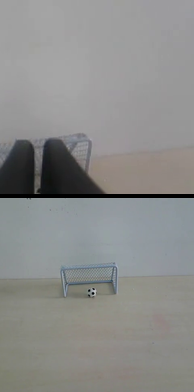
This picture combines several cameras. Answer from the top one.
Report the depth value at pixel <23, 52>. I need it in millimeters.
Its depth is about 703 mm.
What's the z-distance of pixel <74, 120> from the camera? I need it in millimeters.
Approximately 824 mm.
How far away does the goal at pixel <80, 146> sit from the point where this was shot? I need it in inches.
It's 29.8 in away.
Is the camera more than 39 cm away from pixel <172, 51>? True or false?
True
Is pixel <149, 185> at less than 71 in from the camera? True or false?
True
